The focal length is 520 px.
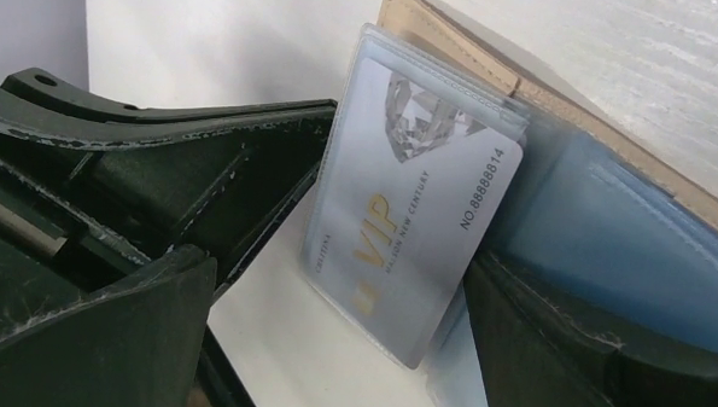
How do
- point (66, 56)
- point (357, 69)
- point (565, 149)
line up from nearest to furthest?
point (565, 149), point (357, 69), point (66, 56)

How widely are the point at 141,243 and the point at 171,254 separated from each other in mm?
43

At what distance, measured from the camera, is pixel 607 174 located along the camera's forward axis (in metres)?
0.119

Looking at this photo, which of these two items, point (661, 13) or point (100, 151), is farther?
point (100, 151)

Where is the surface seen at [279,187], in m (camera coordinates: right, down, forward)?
(-0.028, -0.006, 0.185)

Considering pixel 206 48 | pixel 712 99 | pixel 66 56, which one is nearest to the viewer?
pixel 712 99

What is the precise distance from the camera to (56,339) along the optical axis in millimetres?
78

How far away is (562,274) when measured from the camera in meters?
0.130

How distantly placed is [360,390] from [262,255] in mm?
90

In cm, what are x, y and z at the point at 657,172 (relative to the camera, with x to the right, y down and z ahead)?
(6.5, -0.7, 11.4)

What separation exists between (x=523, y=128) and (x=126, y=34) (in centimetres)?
36.3

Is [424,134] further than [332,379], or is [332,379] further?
[332,379]

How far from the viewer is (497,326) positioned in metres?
0.119

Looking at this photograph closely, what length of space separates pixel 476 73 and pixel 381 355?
11.8 centimetres

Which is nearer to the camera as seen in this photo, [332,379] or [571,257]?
[571,257]

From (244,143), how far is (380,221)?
0.189 feet

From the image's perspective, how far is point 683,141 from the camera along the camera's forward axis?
0.358 ft

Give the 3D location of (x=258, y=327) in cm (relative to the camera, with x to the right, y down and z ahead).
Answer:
(-5.7, 7.1, 29.5)

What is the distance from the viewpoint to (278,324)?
27.6 centimetres

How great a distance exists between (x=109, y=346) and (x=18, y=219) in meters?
0.098

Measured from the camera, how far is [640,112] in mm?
115

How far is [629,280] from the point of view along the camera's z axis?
118mm

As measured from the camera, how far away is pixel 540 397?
93mm
